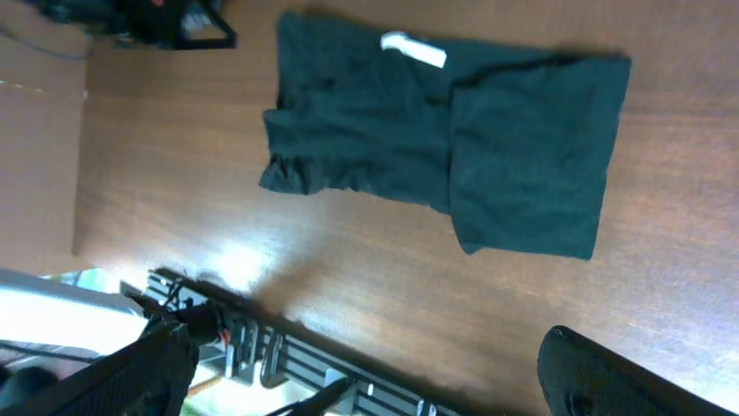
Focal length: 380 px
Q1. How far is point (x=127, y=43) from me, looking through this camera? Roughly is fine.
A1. About 33 cm.

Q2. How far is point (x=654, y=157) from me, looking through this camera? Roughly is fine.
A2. About 33 cm.

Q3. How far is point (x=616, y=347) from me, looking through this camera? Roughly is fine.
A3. About 34 cm.

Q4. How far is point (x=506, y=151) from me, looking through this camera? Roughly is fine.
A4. About 36 cm.

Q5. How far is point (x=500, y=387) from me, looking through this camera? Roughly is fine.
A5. About 40 cm.

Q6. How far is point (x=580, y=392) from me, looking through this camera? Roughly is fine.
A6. About 8 cm.

